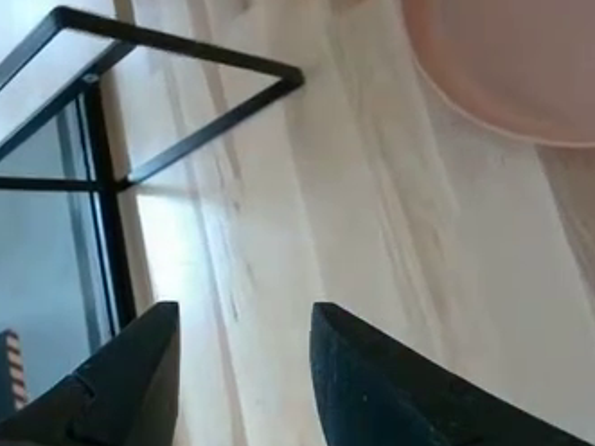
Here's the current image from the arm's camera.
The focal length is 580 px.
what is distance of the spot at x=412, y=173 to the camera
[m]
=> It's about 0.333 m away.
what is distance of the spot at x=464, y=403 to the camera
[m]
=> It's about 0.071 m away.
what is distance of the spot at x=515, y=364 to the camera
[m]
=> It's about 0.298 m away.
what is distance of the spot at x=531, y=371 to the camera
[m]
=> It's about 0.295 m away.
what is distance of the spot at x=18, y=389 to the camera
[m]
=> It's about 2.207 m away.
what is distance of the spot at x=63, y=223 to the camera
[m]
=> It's about 2.063 m away.
